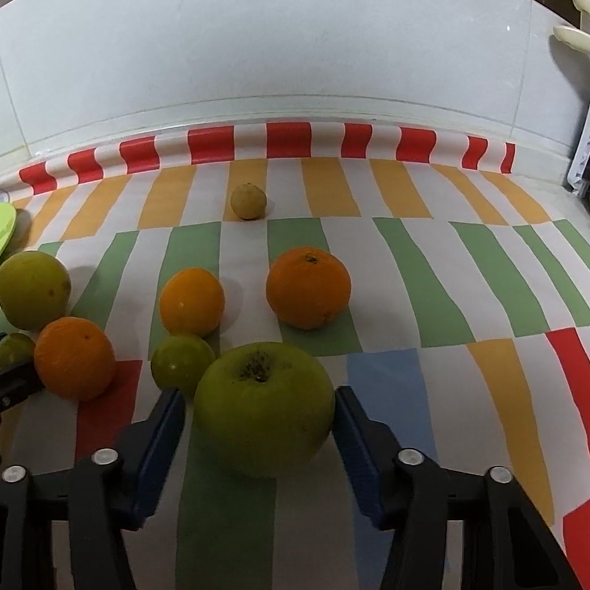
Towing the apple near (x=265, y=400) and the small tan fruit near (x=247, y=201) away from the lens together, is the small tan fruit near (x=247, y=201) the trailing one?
No.
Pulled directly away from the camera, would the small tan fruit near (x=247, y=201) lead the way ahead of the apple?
Yes.
